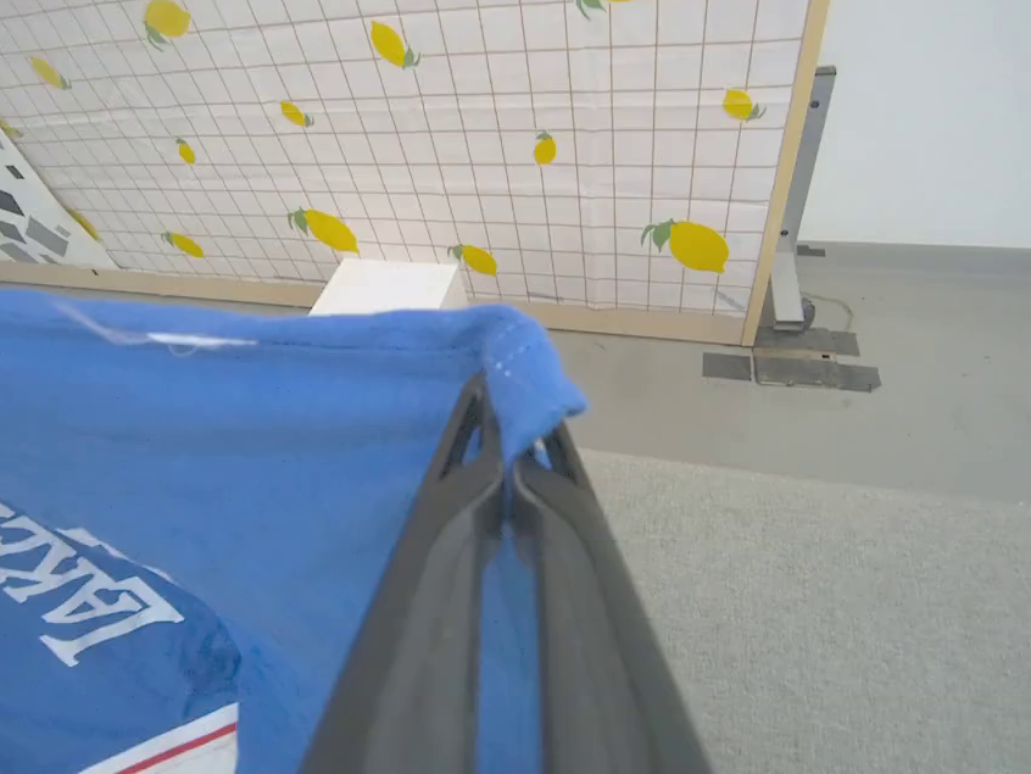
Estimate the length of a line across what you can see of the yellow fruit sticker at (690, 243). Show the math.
True size ≈ 11.9 cm
Edges: (644, 229), (727, 256)
Apparent size = sqrt((727 - 644)^2 + (256 - 229)^2) = 87 px
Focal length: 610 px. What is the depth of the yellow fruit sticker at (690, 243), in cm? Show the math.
Depth = focal length * true size / apparent size = 610 * 11.9 / 87 = 83.4 cm
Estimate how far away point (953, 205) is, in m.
0.814
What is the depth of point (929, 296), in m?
0.916
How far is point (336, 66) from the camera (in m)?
0.774
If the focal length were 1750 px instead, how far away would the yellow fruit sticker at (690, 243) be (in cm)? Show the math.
Depth = focal length * true size / apparent size = 1750 * 11.9 / 87 = 239.4 cm
